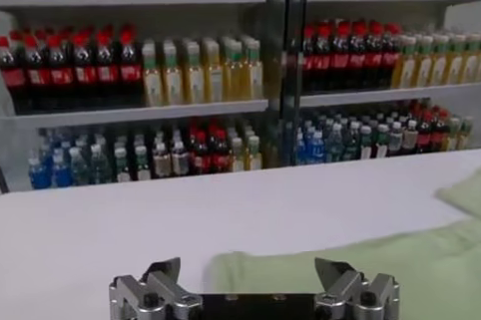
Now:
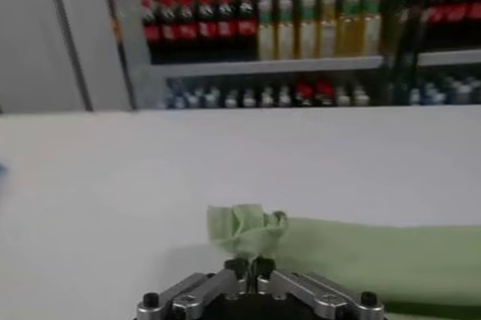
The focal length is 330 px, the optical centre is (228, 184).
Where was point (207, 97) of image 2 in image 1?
[92, 147]
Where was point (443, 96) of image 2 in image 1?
[321, 133]
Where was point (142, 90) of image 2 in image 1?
[6, 143]
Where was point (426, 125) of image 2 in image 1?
[342, 185]
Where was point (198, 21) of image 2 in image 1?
[73, 65]
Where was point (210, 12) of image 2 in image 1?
[86, 56]
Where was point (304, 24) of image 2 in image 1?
[191, 70]
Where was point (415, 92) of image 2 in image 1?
[299, 131]
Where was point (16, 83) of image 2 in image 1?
out of view
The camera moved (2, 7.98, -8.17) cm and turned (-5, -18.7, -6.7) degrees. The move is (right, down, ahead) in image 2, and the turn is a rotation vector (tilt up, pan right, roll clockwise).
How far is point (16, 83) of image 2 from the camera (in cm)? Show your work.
Same point in image 1: out of view, so can't triangulate
Depth ~ 205.9 cm
